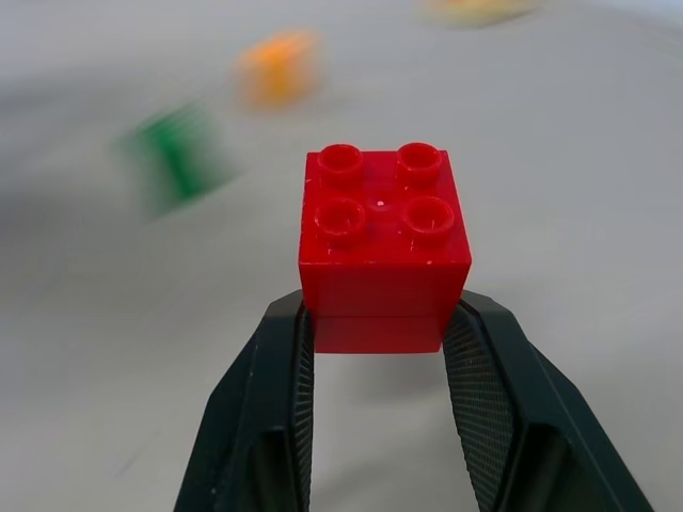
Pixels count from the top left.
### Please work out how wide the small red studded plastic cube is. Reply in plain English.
Best guess: 3.0 centimetres.

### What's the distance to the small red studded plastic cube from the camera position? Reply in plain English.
Roughly 7.7 centimetres from the viewpoint.

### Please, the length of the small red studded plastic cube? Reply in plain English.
I'd say 4.6 centimetres.

